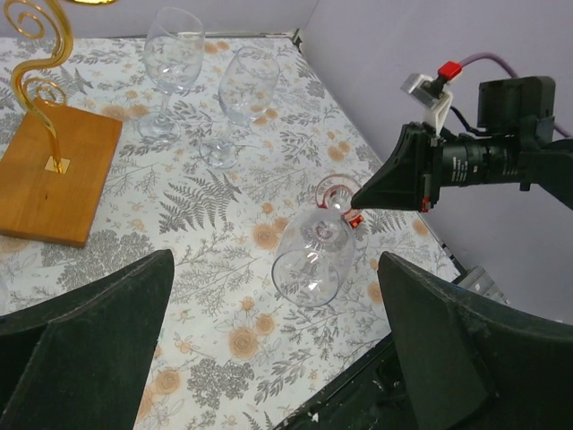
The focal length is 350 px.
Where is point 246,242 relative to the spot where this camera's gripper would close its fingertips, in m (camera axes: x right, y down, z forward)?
(-0.050, 0.020, 0.402)

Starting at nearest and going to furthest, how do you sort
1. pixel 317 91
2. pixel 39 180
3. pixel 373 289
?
pixel 39 180, pixel 373 289, pixel 317 91

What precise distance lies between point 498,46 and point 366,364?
574 millimetres

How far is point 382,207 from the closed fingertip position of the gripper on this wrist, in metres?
0.332

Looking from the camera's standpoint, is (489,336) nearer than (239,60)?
Yes

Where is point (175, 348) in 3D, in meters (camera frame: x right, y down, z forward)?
(-0.129, 0.162, 0.434)

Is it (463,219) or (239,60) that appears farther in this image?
(463,219)

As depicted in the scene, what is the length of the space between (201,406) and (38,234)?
0.283 metres

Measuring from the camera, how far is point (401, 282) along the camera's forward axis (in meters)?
0.123

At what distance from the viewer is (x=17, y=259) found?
40.9 centimetres

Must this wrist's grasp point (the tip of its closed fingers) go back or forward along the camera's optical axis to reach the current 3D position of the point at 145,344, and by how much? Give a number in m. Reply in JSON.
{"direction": "back", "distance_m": 0.030}

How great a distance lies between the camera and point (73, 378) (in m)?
0.078

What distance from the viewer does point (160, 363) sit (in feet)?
1.375

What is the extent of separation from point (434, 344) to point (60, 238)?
0.450 meters

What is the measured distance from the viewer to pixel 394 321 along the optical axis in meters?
0.131

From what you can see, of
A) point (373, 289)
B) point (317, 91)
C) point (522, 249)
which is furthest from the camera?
point (317, 91)

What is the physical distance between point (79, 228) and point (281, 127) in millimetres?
428

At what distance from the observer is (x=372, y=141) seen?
842 mm

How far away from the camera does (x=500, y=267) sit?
2.384ft

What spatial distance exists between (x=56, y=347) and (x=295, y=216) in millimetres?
551

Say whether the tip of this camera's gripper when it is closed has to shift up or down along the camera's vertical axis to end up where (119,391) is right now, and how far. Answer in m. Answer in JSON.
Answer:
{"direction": "down", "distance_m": 0.032}

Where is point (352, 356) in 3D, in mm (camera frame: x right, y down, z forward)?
(110, 210, 529)

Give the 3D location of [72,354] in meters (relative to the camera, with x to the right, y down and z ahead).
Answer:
(-0.046, 0.031, 0.078)

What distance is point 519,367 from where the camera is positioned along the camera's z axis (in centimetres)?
6.3

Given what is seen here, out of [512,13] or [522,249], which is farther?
[522,249]

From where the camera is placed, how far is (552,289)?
665 mm

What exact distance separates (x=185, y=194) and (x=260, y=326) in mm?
229
